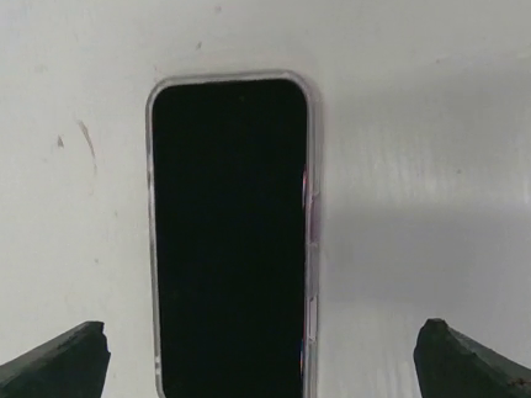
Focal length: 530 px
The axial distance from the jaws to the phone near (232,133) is 102mm.
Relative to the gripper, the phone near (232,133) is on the left.
